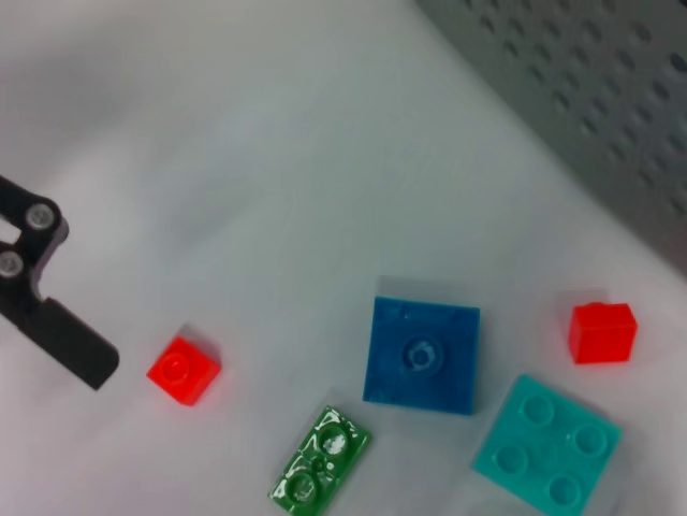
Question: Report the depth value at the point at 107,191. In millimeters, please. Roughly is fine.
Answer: 226 mm

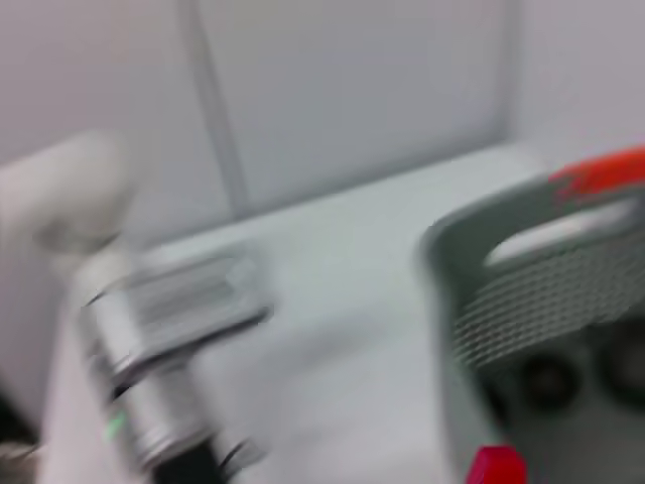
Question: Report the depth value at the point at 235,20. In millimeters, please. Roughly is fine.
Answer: 655 mm

